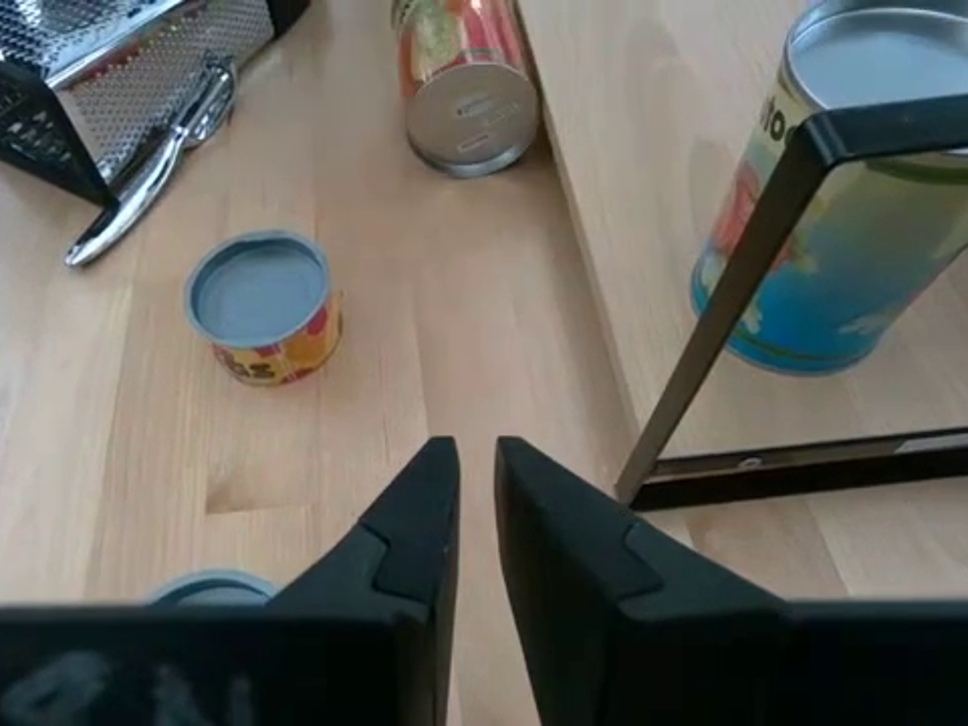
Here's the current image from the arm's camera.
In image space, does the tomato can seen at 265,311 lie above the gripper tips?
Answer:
yes
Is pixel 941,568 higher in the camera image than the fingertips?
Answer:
no
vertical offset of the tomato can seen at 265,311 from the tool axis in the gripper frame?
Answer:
2.4 cm down
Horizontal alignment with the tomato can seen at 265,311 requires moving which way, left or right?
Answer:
left
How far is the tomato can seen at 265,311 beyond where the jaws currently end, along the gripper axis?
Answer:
18.1 cm
